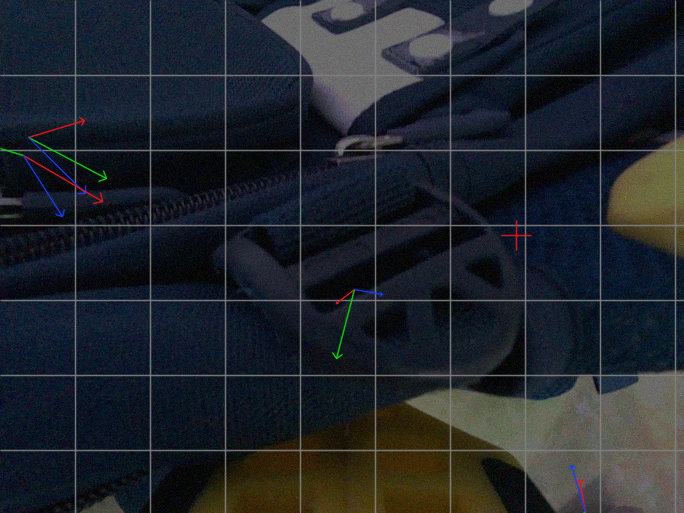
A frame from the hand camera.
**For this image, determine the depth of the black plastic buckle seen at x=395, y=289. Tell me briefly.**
Maybe 5.3 cm.

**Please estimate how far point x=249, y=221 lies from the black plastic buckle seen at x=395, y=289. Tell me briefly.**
Around 2.6 cm.

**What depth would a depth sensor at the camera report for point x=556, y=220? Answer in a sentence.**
It's roughly 7.6 cm from the lens.

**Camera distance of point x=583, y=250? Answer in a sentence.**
It's about 7.0 cm away.

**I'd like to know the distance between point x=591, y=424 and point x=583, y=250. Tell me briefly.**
~25.0 cm

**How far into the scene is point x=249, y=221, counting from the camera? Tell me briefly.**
Close to 6.5 cm.

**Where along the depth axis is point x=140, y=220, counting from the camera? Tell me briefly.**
About 6.1 cm from the camera.

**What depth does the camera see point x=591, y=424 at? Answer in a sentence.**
It's roughly 26.2 cm from the lens.

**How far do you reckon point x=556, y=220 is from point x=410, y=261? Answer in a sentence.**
They're about 3.4 cm apart.

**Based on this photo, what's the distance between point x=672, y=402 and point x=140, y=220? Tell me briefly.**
Around 35.9 cm, point to point.

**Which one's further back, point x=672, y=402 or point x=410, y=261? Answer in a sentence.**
Point x=672, y=402 sits farther back.

